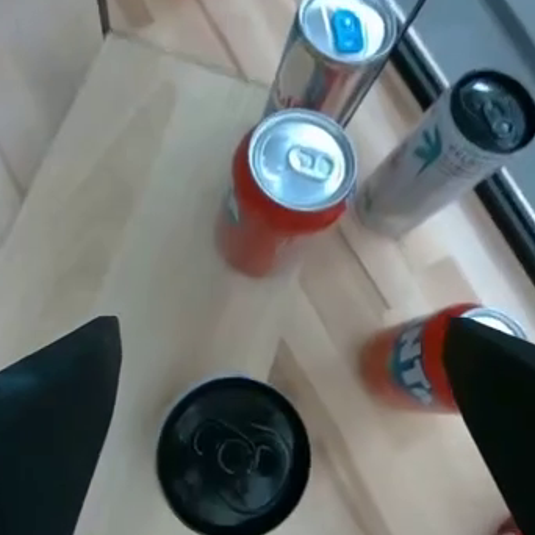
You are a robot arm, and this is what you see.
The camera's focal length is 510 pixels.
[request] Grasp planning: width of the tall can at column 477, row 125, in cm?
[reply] 4.9 cm
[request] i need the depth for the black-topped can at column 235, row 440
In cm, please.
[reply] 17.9 cm
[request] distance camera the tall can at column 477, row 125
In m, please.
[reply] 0.285 m
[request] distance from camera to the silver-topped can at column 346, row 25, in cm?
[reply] 25.9 cm
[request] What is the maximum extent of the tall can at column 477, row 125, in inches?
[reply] 6.0 in
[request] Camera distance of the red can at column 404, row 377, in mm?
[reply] 318 mm
